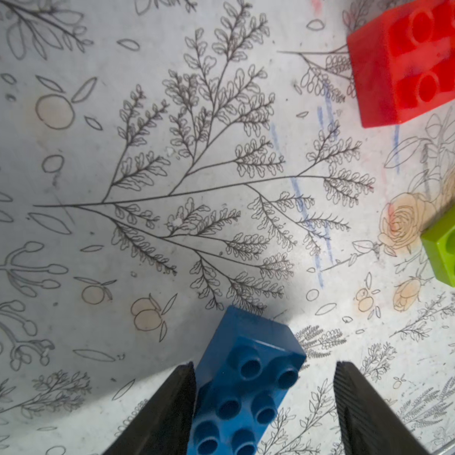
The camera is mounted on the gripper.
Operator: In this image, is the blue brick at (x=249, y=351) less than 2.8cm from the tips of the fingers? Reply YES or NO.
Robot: YES
